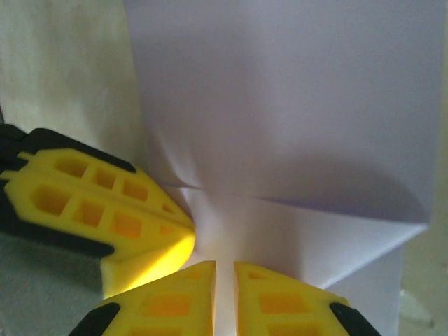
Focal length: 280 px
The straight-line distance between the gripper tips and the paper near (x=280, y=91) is 6.2 centimeters.
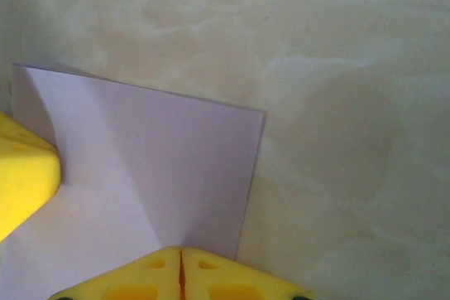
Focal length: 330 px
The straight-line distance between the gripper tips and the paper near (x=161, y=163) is 3.0 centimeters.
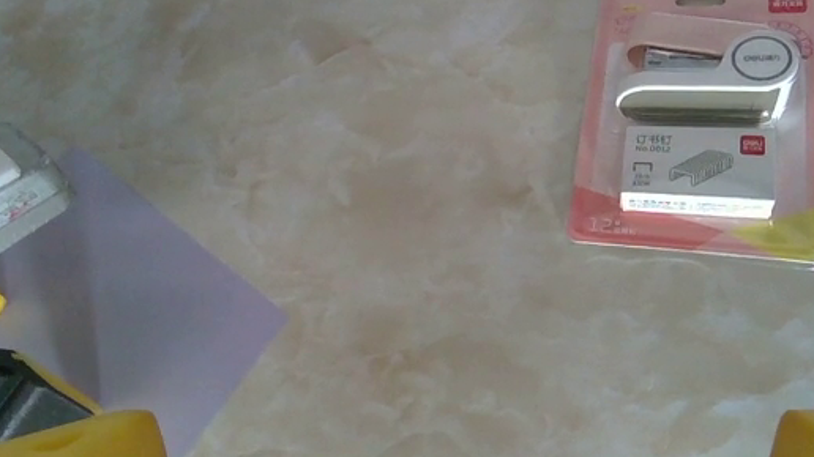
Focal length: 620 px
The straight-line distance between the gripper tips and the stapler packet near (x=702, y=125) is 18.6 centimeters.
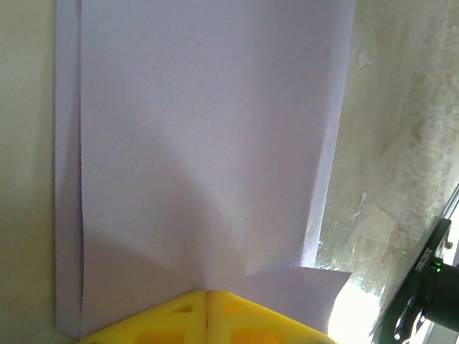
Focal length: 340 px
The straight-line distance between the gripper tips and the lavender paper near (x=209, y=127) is 4.9 centimeters.
